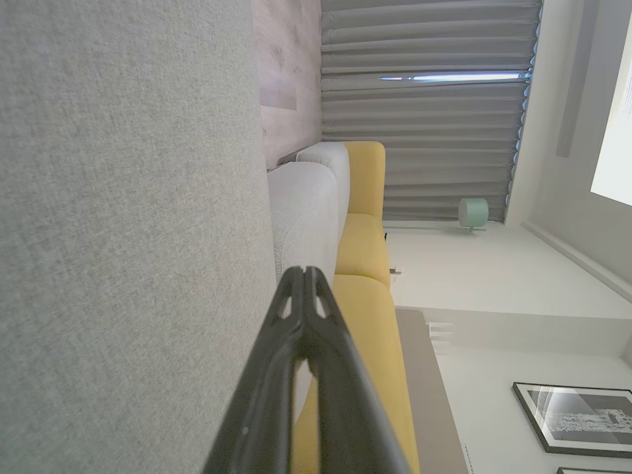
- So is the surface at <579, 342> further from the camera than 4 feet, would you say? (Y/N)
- Y
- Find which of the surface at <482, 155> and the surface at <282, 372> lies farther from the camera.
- the surface at <482, 155>
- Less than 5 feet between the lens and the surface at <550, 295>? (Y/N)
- N
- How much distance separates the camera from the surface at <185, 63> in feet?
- 0.6 feet
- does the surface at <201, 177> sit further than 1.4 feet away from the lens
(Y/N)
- N
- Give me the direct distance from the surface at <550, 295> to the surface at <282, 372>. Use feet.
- 8.5 feet
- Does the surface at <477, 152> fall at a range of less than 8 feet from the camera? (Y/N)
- N
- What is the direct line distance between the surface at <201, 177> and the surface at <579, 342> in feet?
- 8.2 feet
